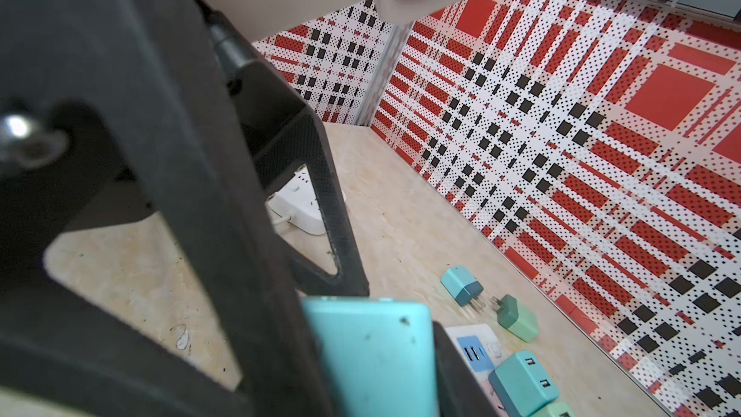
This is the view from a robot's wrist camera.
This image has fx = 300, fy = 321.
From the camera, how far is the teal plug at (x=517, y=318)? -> I'd estimate 41.3 cm.
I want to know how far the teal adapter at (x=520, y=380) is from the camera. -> Depth: 27.7 cm.
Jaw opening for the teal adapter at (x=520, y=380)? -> It's about 4.9 cm across.
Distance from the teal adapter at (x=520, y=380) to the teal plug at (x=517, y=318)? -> roughly 15.4 cm
